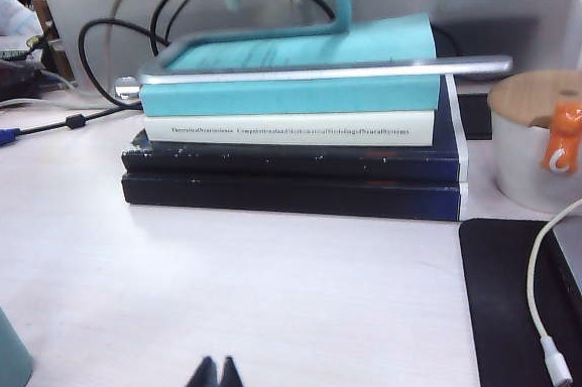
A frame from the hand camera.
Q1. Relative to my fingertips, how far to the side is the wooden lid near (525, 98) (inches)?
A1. Estimate: 7.7 in to the right.

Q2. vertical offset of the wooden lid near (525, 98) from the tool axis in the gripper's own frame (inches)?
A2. Go 1.6 in down.

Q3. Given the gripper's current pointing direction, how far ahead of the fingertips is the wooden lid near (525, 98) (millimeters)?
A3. Approximately 265 mm.

